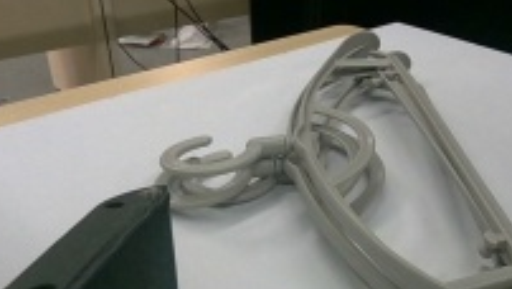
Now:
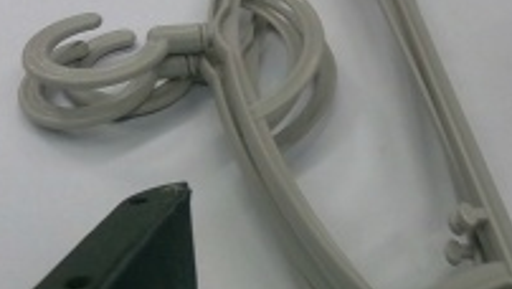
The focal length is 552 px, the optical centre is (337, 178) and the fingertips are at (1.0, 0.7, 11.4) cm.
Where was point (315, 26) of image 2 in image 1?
[368, 134]
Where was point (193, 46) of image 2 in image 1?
[279, 151]
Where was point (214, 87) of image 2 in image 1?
[295, 176]
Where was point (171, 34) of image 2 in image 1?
[263, 142]
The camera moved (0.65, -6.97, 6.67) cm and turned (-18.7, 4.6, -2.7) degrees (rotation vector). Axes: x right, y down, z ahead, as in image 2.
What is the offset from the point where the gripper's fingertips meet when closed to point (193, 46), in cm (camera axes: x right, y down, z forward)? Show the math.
Same point in image 1: (279, 151)
Lens distortion: small
Corrected for the turn = (279, 151) rotated by (18.7, -4.6, 2.7) degrees = (233, -45)
Disparity in y = -45 − 46 = -91 px
Pixels from centre = -45 − 178 = -223 px
Depth = (focal length × move down − pixels from centre × move ahead) / disparity = (552 × (-6.97) − (-223) × 6.67) / (-91) = (-3847.44 − (-1487.41)) / (-91) = -2360.03 / (-91) = 25.9 cm
Right of the camera = (x − centre x) × depth / focal length = (193 − 337) × 25.9 / 552 = -6.8 cm
Down from the camera = (y − centre y) × depth / focal length = (46 − 178) × 25.9 / 552 = -6.2 cm
Offset = (right, down, depth) − fingertips = (-6.8, -6.2, 25.9) − (1.0, 0.7, 11.4) = (-7.8, -6.9, 14.5) cm
If I closed now, would that point be between the fingertips? no
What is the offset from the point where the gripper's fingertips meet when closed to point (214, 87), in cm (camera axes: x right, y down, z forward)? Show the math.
Same point in image 1: (295, 176)
Lens distortion: small
Corrected for the turn = (295, 176) rotated by (18.7, -4.6, 2.7) degrees = (251, -15)
Disparity in y = -15 − 87 = -102 px
Pixels from centre = -15 − 178 = -193 px
Depth = (focal length × move down − pixels from centre × move ahead) / disparity = (552 × (-6.97) − (-193) × 6.67) / (-102) = (-3847.44 − (-1287.31)) / (-102) = -2560.13 / (-102) = 25.1 cm
Right of the camera = (x − centre x) × depth / focal length = (214 − 337) × 25.1 / 552 = -5.6 cm
Down from the camera = (y − centre y) × depth / focal length = (87 − 178) × 25.1 / 552 = -4.1 cm
Offset = (right, down, depth) − fingertips = (-5.6, -4.1, 25.1) − (1.0, 0.7, 11.4) = (-6.6, -4.8, 13.7) cm
If I closed now, would that point be between the fingertips? no
